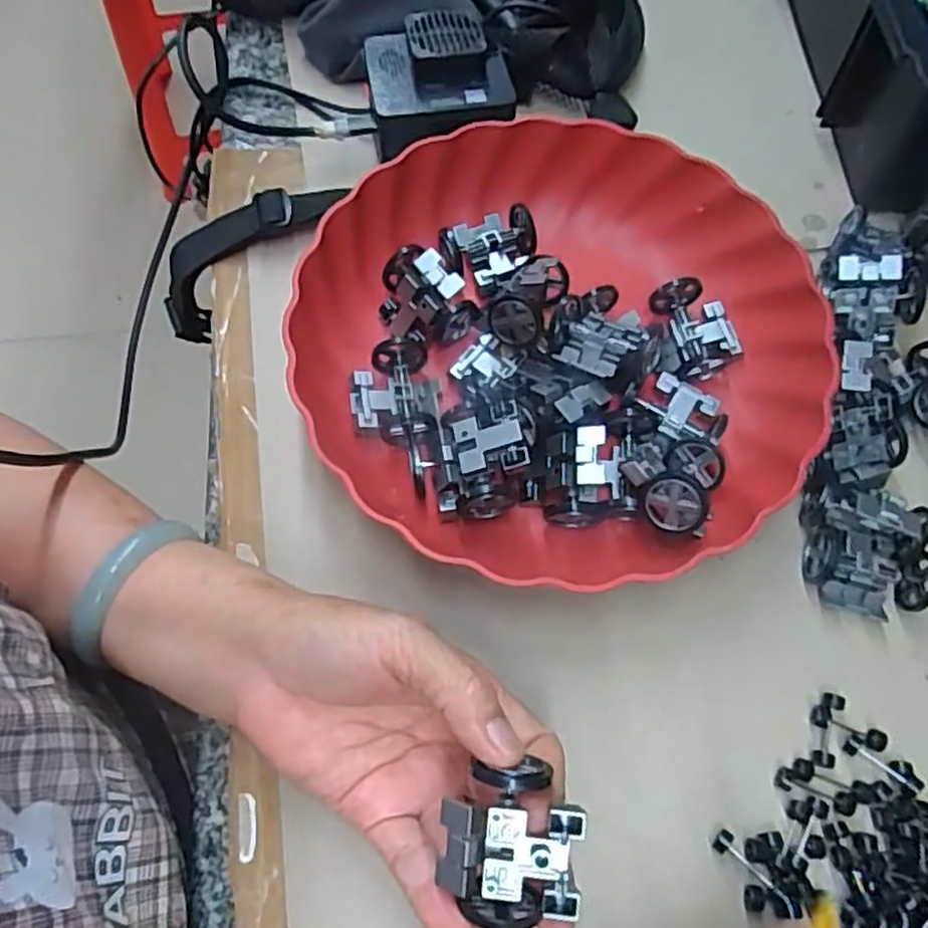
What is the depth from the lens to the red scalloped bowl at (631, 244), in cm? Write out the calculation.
Edges: (286, 355), (837, 355)
Actual span parallel to the image plane ≈ 26.8 cm
Span in pixels = 837 − 286 = 551 px
Focal length ≈ 720 px
Depth = focal length × actual span ÷ span in pixels = 720 × 26.8 ÷ 551 = 35.0 cm
